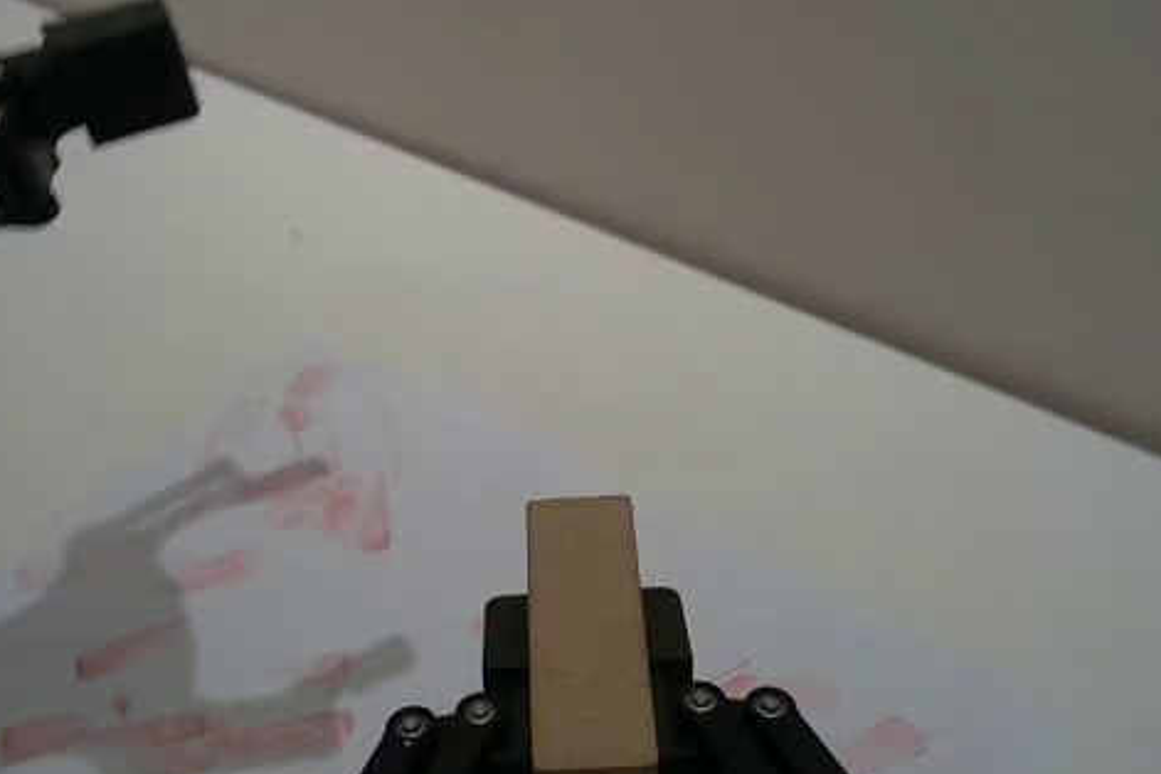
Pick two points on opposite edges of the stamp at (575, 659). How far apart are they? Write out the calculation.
True size ≈ 1.8 cm
Opposite edges: (528, 662), (649, 655)
Apparent size = √((649 − 528)² + (662 − 655)²) = 121 px
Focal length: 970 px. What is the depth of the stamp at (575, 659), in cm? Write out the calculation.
Depth = focal length × true size ÷ apparent size = 970 × 1.8 ÷ 121 = 14.4 cm
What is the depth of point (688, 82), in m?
0.385
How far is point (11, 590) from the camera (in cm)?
30.5
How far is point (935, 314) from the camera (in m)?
0.373
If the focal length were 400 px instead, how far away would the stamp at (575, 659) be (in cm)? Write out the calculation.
Depth = focal length × true size ÷ apparent size = 400 × 1.8 ÷ 121 = 6.0 cm
